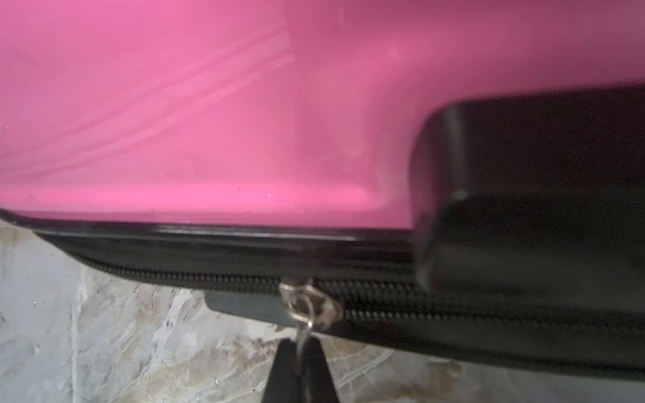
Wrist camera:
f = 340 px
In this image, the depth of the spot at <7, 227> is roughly 27.3 centimetres.
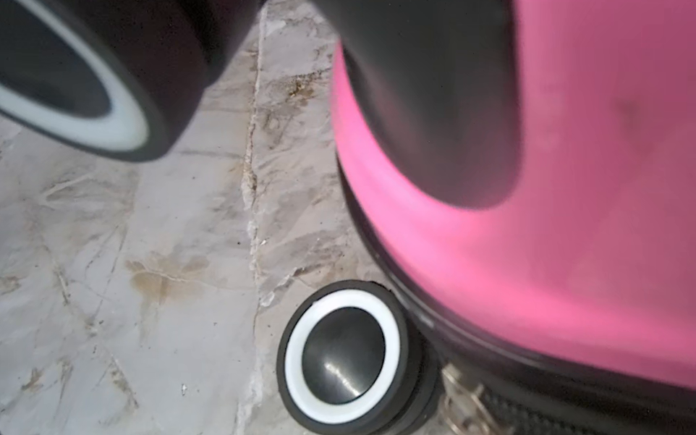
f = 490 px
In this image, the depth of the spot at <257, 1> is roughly 7.9 centimetres.
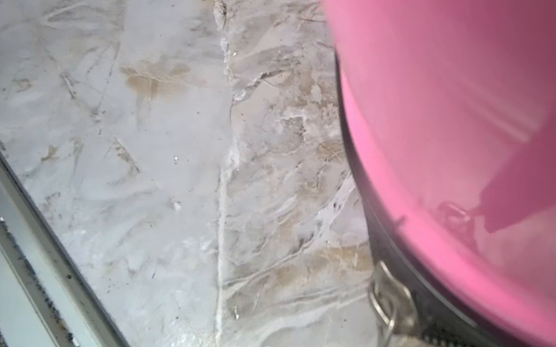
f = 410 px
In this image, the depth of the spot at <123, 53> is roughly 35.1 centimetres.
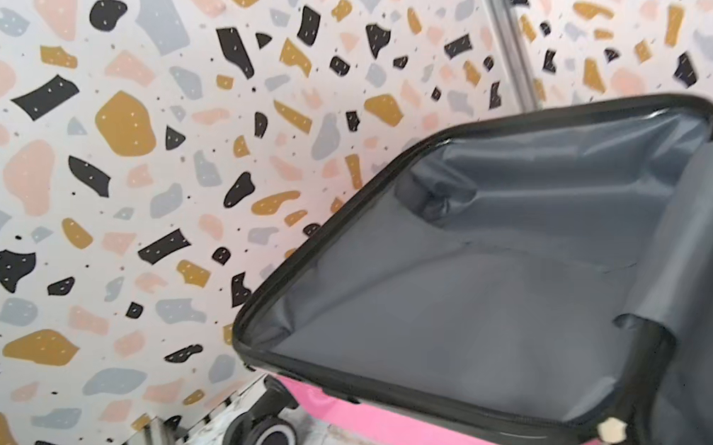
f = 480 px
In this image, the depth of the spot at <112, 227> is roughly 62.7 centimetres.
